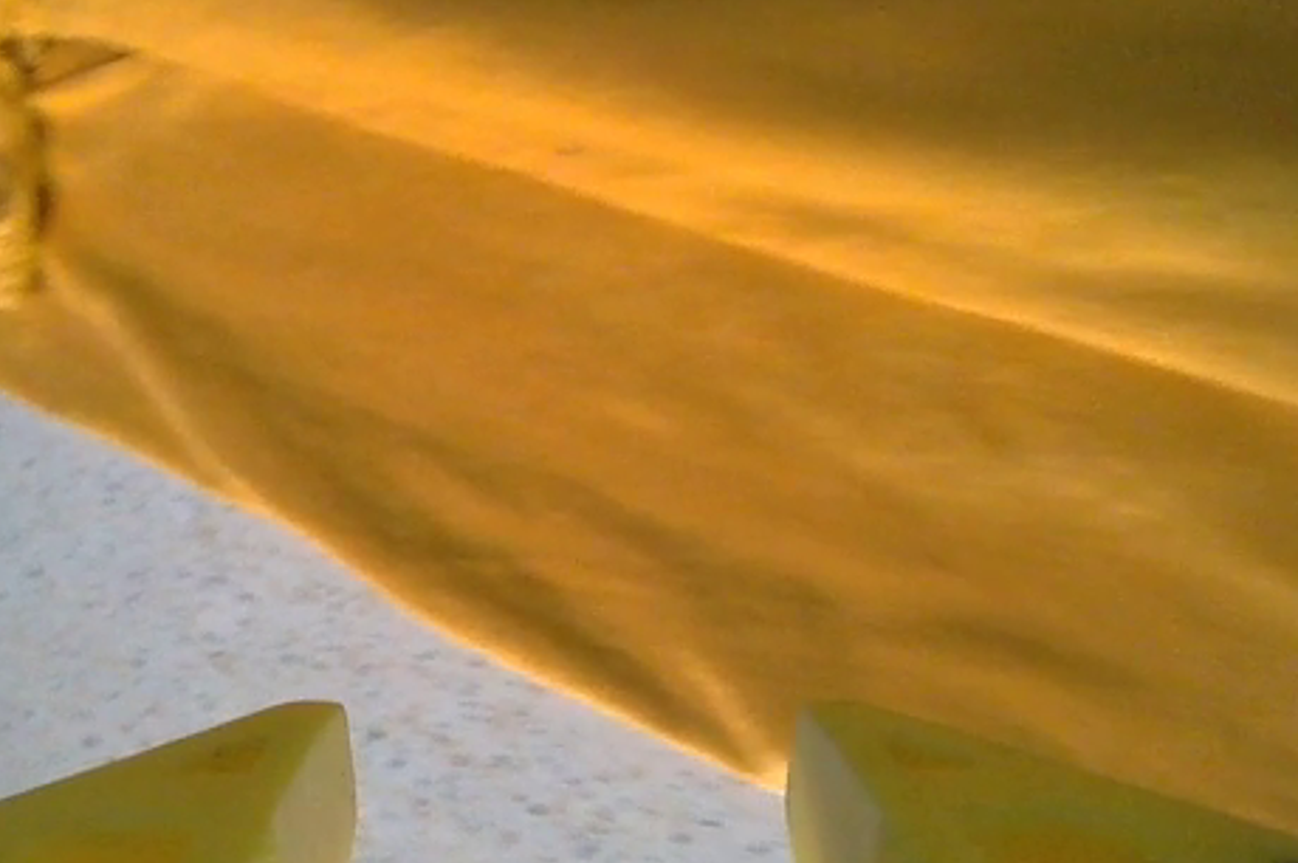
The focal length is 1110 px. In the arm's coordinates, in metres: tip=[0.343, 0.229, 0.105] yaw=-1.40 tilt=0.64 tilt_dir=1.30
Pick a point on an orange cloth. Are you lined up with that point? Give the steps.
Orange cloth: pixel (768, 170)
Spot straight below the gripper: (895, 473)
Offset right in the image ≈ -0.021 m
Offset up in the image ≈ 0.044 m
Image right, in the arm's axes = (cos(yaw), sin(yaw)) = (cos(-1.40), sin(-1.40)) = (0.170, -0.985)
Image up, in the arm's axes = (-sin(yaw), cos(yaw)) = (0.985, 0.170)
Move = offset right × image right + offset up × image up = -0.021 × (0.170, -0.985) + 0.044 × (0.985, 0.170) = (0.040, 0.028) m
Goal = tip + move = (0.343, 0.229) + (0.040, 0.028) = (0.383, 0.257) m
Length of the move = √(0.040² + 0.028²) = 0.049 m
Lined up (within 0.02 m)? 0.049 ≥ 0.02, so no
